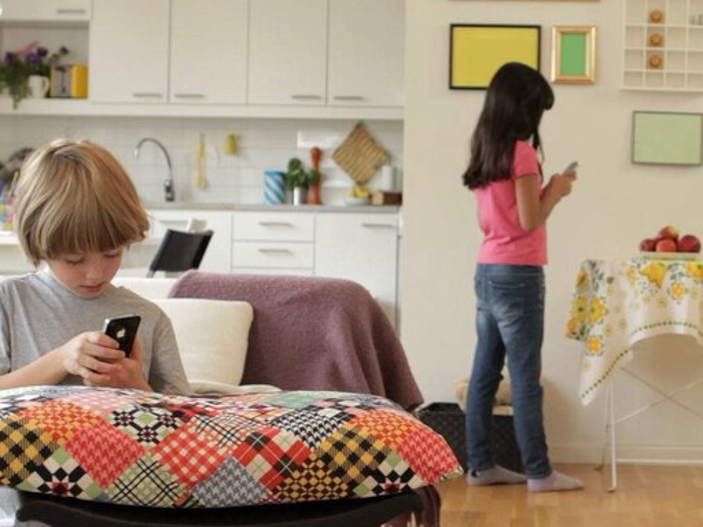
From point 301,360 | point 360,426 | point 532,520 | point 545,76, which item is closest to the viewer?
point 360,426

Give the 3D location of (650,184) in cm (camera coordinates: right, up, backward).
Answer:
(110, 29, -451)

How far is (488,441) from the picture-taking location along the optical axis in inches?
160

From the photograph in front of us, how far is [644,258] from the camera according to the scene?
4189 mm

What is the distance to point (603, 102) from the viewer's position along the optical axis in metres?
4.53

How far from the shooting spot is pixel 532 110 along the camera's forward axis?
3.89 meters

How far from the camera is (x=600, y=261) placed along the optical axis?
4119 millimetres

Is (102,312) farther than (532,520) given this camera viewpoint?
No

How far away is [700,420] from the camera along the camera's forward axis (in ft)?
14.7

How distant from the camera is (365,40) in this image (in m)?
6.52

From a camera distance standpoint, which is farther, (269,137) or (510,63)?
(269,137)

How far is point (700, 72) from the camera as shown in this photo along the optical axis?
14.7ft

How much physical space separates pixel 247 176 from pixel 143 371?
541cm

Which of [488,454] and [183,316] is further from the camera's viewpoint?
[488,454]

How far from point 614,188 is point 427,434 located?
359 centimetres

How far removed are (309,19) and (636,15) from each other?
2.43 metres

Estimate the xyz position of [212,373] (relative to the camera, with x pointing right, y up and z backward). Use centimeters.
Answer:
(-28, -22, -251)

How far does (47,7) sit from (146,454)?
6.07 metres

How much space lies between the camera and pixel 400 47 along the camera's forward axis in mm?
6495

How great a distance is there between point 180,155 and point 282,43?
3.01 feet

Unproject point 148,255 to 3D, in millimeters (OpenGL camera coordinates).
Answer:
(-729, 27, -4560)

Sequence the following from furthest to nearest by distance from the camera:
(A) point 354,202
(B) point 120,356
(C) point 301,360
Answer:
(A) point 354,202 → (C) point 301,360 → (B) point 120,356

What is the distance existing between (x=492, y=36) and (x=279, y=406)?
3.65 m
